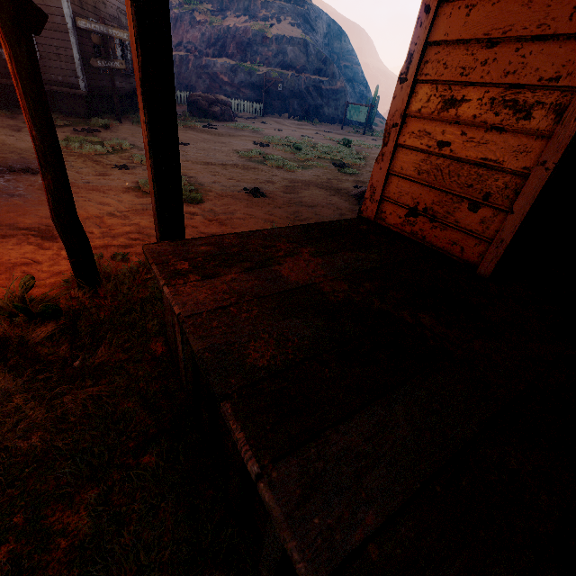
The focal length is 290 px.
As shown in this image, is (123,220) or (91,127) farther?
(91,127)

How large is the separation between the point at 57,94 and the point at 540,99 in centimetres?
1549

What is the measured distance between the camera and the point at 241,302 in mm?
1366

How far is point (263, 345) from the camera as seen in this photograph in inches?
45.4

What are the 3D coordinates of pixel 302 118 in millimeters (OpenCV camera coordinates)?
(1353, -15454, 26234)

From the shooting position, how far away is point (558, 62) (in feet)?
4.94

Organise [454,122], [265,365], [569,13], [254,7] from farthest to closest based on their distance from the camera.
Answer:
[254,7]
[454,122]
[569,13]
[265,365]

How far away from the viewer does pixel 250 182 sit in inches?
286

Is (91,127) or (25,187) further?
(91,127)

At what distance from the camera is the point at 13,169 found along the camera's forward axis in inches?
223

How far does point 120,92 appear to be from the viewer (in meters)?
13.4

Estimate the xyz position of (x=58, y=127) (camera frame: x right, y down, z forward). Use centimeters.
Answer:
(-774, -541, 970)

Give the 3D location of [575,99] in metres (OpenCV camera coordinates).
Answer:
(1.40, -0.92, 1.40)

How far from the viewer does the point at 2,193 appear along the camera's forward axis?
15.2 ft

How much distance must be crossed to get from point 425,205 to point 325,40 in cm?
5070

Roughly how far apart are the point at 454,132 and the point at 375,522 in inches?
89.9

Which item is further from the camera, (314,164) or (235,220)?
(314,164)

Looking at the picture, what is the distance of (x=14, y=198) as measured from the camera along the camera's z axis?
4.52m

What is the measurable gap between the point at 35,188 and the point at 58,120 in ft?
25.2

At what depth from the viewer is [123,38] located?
1035 centimetres

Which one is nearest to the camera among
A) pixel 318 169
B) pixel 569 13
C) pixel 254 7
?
pixel 569 13

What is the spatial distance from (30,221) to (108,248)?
1.36m

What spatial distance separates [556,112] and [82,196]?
6.10 m
